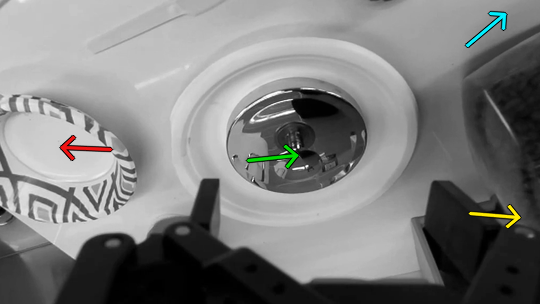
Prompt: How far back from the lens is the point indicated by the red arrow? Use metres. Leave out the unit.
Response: 0.352

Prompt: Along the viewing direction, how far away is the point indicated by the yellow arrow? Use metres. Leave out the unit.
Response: 0.269

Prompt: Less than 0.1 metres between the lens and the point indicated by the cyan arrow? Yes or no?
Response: No.

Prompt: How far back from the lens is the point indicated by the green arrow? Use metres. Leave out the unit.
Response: 0.377

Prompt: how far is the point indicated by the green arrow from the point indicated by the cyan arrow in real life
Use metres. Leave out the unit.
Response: 0.197

